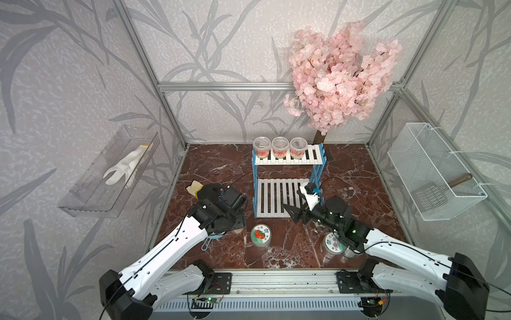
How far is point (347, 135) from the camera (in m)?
1.240
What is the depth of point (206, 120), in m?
1.142
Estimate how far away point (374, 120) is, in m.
1.151
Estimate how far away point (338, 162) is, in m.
1.151
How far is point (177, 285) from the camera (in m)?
0.536
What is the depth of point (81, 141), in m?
0.597
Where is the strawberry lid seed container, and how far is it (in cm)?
(261, 235), 78.9 cm
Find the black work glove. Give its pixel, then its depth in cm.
(195, 187), 102.0 cm
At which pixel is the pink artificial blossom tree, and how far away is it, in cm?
(333, 80), 65.0 cm
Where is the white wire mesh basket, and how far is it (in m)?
(435, 186), 0.731 m
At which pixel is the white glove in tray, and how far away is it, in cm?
(128, 165), 64.8 cm
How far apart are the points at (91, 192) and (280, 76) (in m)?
0.872
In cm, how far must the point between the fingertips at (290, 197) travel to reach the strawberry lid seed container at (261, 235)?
19.9
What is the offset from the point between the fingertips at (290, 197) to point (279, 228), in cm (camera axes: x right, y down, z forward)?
-3.5, 16.8, 14.6
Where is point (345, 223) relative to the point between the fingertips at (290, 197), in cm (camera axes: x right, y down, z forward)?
14.1, 4.2, -17.5
